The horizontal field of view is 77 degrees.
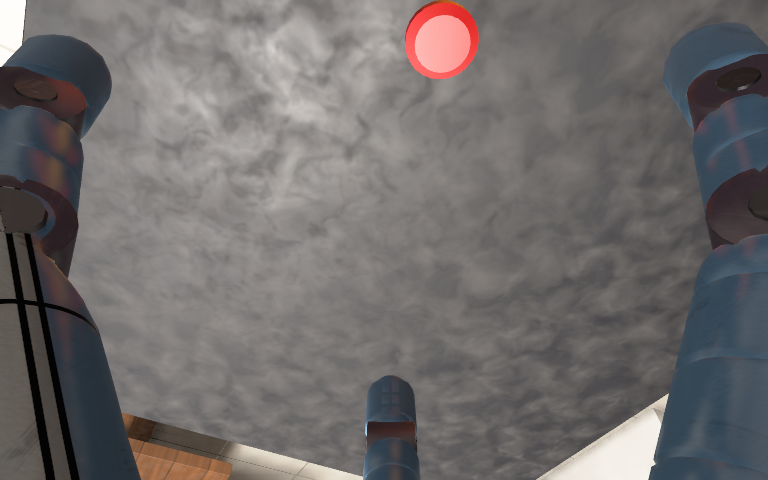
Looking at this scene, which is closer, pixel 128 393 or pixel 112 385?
pixel 112 385

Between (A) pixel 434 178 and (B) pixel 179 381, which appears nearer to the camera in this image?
(A) pixel 434 178

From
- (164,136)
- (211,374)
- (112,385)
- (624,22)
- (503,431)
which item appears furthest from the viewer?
(503,431)

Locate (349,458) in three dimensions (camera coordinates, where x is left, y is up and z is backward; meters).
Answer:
(0.064, -0.405, -0.896)

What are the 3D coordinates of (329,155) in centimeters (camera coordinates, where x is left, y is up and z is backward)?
(5.8, 8.9, -51.2)

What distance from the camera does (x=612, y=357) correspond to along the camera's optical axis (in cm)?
71.7

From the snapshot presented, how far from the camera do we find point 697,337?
0.198ft

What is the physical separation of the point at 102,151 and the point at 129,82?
3.54 inches

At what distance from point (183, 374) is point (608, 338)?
63.4cm

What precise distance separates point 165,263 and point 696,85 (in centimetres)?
61.3

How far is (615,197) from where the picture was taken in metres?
0.55

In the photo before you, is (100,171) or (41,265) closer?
(41,265)

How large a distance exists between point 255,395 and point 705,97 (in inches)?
30.92

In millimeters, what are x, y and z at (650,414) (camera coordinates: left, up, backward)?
(-1145, -750, -2078)

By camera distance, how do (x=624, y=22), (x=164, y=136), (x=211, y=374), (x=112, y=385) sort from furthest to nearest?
1. (x=211, y=374)
2. (x=164, y=136)
3. (x=624, y=22)
4. (x=112, y=385)

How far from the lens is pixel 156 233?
57.5 cm

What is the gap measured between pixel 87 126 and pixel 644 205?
0.58m

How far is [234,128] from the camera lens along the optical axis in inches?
19.41

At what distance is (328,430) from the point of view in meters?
0.84

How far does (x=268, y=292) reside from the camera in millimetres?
635

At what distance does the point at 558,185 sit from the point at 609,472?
2.10m

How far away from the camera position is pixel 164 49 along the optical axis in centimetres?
44.5

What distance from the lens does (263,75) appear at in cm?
46.0
